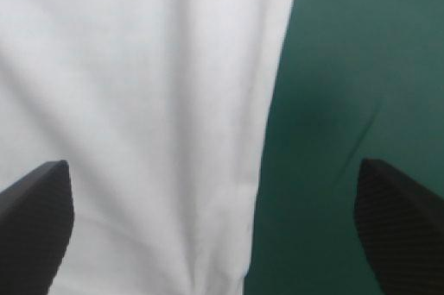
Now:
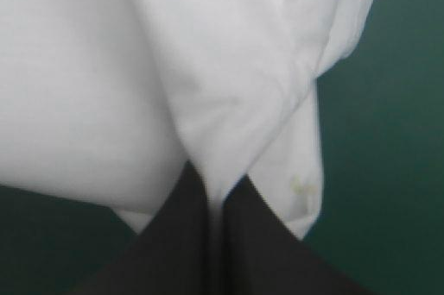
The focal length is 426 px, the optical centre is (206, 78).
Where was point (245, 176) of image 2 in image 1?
on the gripper
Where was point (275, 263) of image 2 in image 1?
on the gripper
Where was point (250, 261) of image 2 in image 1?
on the gripper
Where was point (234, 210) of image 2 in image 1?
on the gripper
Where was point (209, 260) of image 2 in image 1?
on the gripper
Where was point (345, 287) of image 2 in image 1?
on the gripper
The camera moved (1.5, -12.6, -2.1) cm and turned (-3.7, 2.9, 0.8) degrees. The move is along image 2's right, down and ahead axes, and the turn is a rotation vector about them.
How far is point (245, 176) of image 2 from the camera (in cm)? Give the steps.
Match in image 1: it moves with the camera, so can't triangulate
Estimated depth ≈ 10.6 cm
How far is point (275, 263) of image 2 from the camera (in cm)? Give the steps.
Match in image 1: it moves with the camera, so can't triangulate
Estimated depth ≈ 7.1 cm
